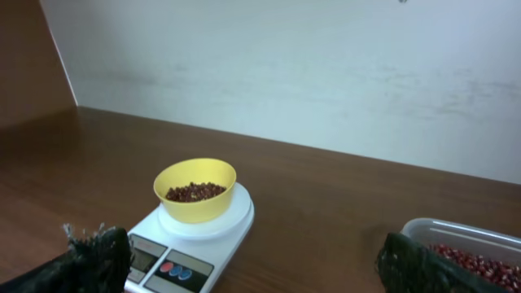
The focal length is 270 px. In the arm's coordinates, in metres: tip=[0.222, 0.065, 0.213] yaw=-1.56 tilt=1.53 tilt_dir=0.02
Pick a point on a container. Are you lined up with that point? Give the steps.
Container: at (478, 241)
Where the gripper would land if lowered vertically: below the picture
Offset right in the picture ~ 0.252 m
Offset up in the picture ~ 0.158 m
Picture right, in the arm's axes = (cos(yaw), sin(yaw)) = (cos(-1.56), sin(-1.56)) = (0.011, -1.000)
Picture up, in the arm's axes = (-sin(yaw), cos(yaw)) = (1.000, 0.011)
Move = offset right * picture right + offset up * picture up = 0.252 * (0.011, -1.000) + 0.158 * (1.000, 0.011) = (0.161, -0.250) m
Target = tip + move = (0.222, 0.065) + (0.161, -0.250) = (0.383, -0.185) m
Distance to move = sqrt(0.161**2 + (-0.250)**2) = 0.297 m
Lined up (within 0.02 m)? 0.297 >= 0.02, so no
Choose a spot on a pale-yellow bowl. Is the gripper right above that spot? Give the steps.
Pale-yellow bowl: at (198, 171)
Where the gripper would land if lowered vertically: below the picture
Offset right in the picture ~ -0.109 m
Offset up in the picture ~ 0.309 m
Picture right, in the arm's axes = (cos(yaw), sin(yaw)) = (cos(-1.56), sin(-1.56)) = (0.011, -1.000)
Picture up, in the arm's axes = (-sin(yaw), cos(yaw)) = (1.000, 0.011)
Move = offset right * picture right + offset up * picture up = -0.109 * (0.011, -1.000) + 0.309 * (1.000, 0.011) = (0.308, 0.112) m
Target = tip + move = (0.222, 0.065) + (0.308, 0.112) = (0.530, 0.177) m
Distance to move = sqrt(0.308**2 + 0.112**2) = 0.328 m
Lined up (within 0.02 m)? 0.328 >= 0.02, so no
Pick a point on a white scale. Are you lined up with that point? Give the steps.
White scale: at (183, 251)
Where the gripper would land if lowered vertically: below the picture
Offset right in the picture ~ -0.105 m
Offset up in the picture ~ 0.178 m
Picture right, in the arm's axes = (cos(yaw), sin(yaw)) = (cos(-1.56), sin(-1.56)) = (0.011, -1.000)
Picture up, in the arm's axes = (-sin(yaw), cos(yaw)) = (1.000, 0.011)
Move = offset right * picture right + offset up * picture up = -0.105 * (0.011, -1.000) + 0.178 * (1.000, 0.011) = (0.177, 0.107) m
Target = tip + move = (0.222, 0.065) + (0.177, 0.107) = (0.399, 0.172) m
Distance to move = sqrt(0.177**2 + 0.107**2) = 0.207 m
Lined up (within 0.02 m)? 0.207 >= 0.02, so no
